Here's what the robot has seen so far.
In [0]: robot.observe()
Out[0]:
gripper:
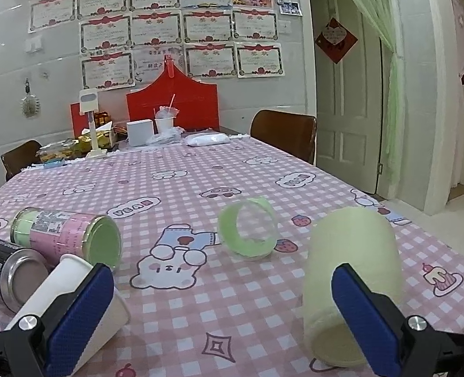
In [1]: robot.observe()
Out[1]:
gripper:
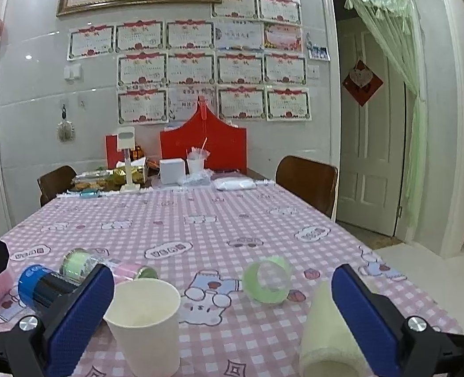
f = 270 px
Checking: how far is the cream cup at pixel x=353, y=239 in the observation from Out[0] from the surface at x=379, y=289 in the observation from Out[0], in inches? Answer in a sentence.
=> It comes to 2 in.
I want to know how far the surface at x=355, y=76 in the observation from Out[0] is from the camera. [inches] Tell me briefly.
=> 79 in from the camera.
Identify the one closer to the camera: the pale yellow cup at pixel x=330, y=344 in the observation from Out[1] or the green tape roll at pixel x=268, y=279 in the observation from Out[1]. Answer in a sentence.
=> The pale yellow cup is nearer.
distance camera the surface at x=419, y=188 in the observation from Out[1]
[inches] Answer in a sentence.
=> It's about 73 in away.
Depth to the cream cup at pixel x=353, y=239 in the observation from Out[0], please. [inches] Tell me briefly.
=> Estimated at 7 in.
